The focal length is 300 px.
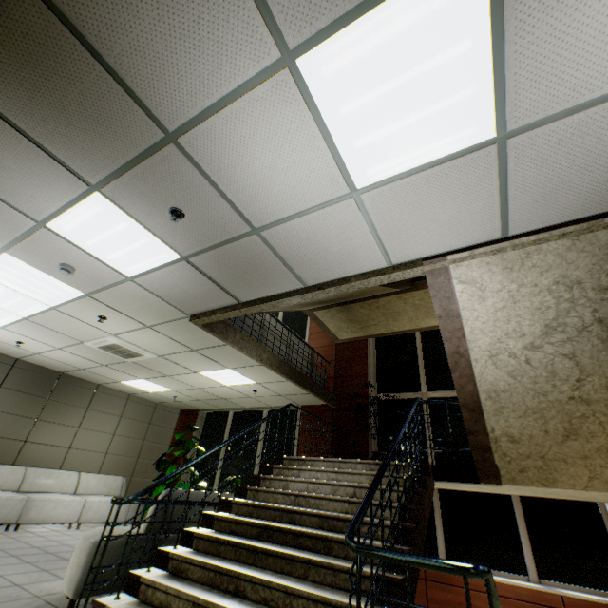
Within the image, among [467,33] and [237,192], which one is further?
[237,192]

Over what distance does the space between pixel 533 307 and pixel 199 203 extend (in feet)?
10.5

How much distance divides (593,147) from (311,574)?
13.5 feet

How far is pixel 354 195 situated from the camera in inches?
96.7

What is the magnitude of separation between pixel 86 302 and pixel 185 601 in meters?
3.87

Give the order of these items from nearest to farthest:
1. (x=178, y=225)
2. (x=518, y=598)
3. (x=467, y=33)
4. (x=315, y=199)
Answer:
1. (x=467, y=33)
2. (x=315, y=199)
3. (x=178, y=225)
4. (x=518, y=598)

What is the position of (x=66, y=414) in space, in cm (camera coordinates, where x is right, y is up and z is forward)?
(-622, -289, 794)

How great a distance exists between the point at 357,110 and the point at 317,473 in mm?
4801

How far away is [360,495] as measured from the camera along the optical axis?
13.3ft

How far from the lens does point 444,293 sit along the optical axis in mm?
3045

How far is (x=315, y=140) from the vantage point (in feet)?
6.86

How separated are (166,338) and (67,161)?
11.4 feet

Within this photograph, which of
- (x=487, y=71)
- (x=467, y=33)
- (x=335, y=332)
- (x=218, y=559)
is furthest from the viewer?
(x=335, y=332)

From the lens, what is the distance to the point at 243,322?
5828 mm

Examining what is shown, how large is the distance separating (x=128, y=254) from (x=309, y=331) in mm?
6875

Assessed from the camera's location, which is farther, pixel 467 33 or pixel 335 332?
pixel 335 332

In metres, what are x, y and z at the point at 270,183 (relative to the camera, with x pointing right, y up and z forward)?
(-0.27, 0.96, 2.43)

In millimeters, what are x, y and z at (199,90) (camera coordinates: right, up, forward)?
(-656, 1332, 1898)

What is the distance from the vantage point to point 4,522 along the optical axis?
603 centimetres

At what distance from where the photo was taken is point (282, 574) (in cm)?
298

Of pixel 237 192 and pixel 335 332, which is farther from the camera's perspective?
pixel 335 332

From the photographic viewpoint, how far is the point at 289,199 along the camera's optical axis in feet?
8.35

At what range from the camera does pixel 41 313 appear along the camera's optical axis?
4.99 metres
